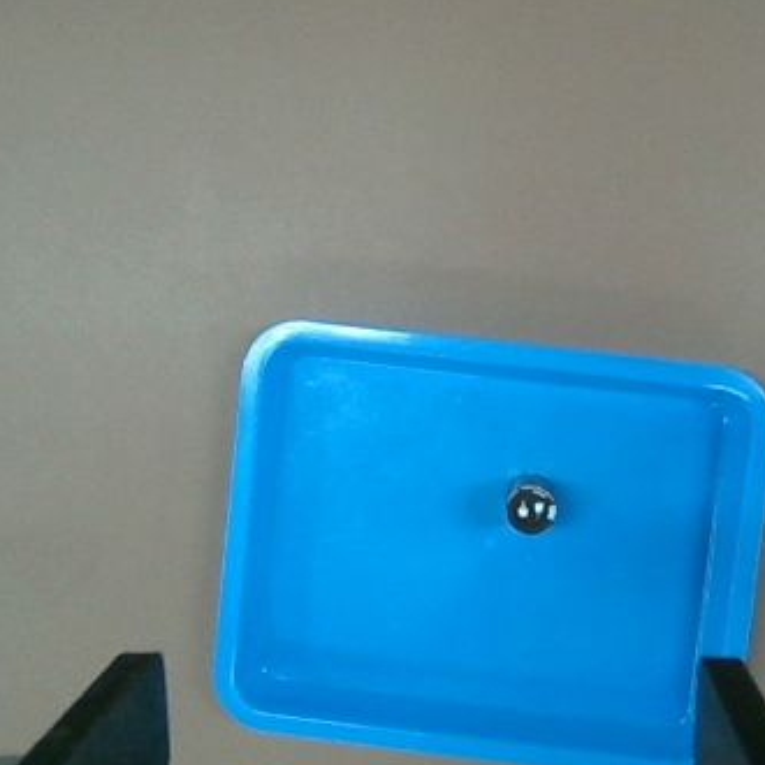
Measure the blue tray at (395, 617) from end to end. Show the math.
Real size ~ 33.3 cm
Opposite edges: (228, 521), (753, 581)
Size in the image = sqrt((753 - 228)**2 + (581 - 521)**2) = 528 px
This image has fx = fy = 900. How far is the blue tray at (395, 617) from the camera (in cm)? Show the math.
Distance from the camera = focal length * real size / size in the image = 900 * 33.3 / 528 = 56.8 cm
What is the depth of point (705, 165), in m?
0.580
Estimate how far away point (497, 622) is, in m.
0.590
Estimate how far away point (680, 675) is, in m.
0.588
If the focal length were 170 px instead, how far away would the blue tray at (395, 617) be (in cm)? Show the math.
Distance from the camera = focal length * real size / size in the image = 170 * 33.3 / 528 = 10.7 cm
